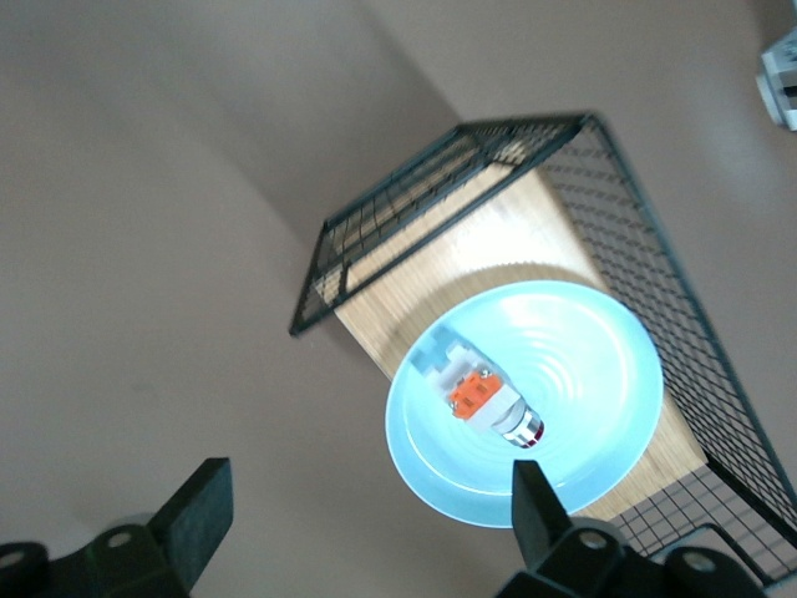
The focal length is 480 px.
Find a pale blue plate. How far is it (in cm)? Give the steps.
Pixel: (577, 354)
Edges: (388, 433), (660, 370)
Apparent span = √((660 - 388)² + (433 - 370)²) = 279 px
Physical span ≈ 18.6 cm
Distance = focal length · physical span / apparent span = 480 · 18.6 / 279 = 32.0 cm
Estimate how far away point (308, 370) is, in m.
0.488
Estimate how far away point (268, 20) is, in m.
0.386
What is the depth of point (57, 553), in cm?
53.4
